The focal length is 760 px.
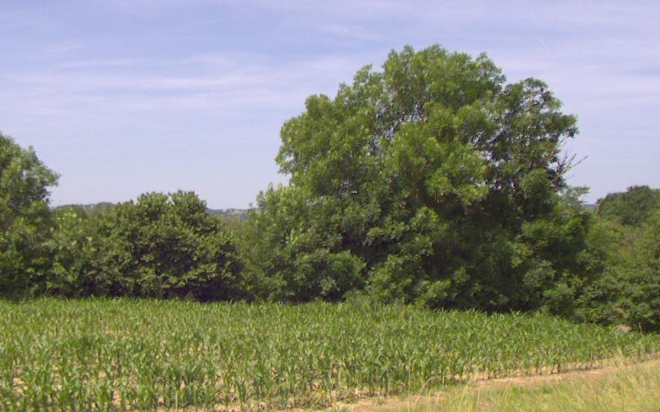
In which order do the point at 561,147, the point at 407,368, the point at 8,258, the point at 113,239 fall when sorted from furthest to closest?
the point at 561,147, the point at 113,239, the point at 8,258, the point at 407,368

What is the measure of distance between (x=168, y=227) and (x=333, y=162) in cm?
1167

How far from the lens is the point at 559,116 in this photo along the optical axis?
1467 inches

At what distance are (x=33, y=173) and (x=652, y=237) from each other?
2553cm

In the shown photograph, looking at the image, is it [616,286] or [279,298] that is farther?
[616,286]

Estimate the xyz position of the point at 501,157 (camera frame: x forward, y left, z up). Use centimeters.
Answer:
(3579, -743, 198)

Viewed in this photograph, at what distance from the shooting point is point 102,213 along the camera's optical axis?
95.8 feet

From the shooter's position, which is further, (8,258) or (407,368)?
(8,258)

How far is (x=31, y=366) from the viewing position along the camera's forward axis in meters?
12.9

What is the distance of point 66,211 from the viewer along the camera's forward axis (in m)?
27.1

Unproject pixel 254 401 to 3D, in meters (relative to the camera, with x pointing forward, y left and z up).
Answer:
(12.32, 1.25, -3.13)

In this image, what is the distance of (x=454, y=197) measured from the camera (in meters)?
36.7

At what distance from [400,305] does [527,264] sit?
757 cm

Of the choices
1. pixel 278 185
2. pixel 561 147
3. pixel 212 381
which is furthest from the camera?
pixel 561 147

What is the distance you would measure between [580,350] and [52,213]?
18.5 meters

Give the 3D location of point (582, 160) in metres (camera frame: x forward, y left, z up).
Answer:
(36.53, -11.07, 1.88)

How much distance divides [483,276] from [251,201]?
35.3ft

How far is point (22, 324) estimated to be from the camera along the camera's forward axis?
1736 cm

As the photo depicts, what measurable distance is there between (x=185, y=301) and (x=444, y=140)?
15363mm

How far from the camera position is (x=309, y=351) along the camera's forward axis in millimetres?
14820

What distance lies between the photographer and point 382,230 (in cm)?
3168

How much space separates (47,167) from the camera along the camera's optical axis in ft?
90.4

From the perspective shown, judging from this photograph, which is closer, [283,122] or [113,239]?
[113,239]
